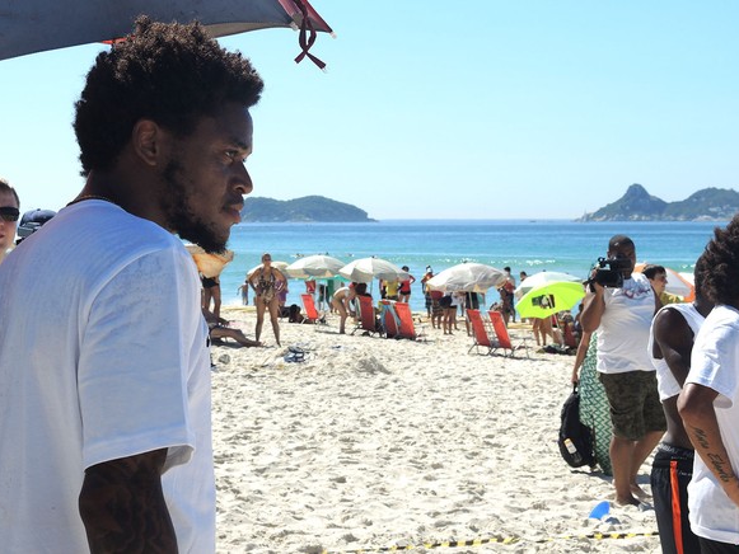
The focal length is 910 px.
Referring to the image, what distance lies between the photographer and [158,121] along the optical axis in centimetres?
140

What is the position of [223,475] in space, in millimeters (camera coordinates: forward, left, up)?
(6657, 1077, -1465)

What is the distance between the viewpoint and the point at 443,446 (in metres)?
8.03

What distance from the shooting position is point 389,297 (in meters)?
26.0

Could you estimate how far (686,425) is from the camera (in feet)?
9.11

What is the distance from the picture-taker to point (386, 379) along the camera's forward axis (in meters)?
12.3

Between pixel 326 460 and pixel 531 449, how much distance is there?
6.12ft

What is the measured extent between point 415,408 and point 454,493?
3700 millimetres

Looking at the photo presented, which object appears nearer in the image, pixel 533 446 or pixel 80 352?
pixel 80 352

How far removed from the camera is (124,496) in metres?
1.18

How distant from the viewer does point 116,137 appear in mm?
1418

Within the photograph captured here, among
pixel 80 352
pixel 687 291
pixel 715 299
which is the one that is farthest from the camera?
pixel 687 291

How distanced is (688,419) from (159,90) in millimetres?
2004

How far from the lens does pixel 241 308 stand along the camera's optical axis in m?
30.6

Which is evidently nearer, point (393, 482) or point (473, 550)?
point (473, 550)

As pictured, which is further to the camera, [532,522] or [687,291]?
[687,291]

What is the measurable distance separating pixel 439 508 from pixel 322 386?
224 inches

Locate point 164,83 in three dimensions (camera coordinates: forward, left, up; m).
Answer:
(1.39, 0.32, 0.30)

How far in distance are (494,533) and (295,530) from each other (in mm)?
1170

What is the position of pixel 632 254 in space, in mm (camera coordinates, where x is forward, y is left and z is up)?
(5987, -1731, 146)

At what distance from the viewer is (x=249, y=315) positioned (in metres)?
26.8

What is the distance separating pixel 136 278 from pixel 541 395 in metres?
10.2

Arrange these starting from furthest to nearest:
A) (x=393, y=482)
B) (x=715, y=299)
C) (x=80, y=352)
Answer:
(x=393, y=482) > (x=715, y=299) > (x=80, y=352)
